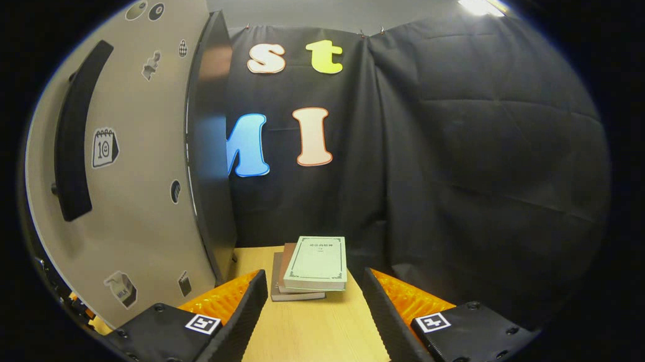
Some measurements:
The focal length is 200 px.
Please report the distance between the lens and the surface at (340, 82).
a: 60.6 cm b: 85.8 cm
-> b: 85.8 cm
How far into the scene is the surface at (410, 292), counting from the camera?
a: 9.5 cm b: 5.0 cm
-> a: 9.5 cm
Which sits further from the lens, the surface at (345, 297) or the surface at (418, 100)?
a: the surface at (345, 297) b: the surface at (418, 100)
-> b: the surface at (418, 100)
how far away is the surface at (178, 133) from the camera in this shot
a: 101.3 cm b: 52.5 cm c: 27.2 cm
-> c: 27.2 cm
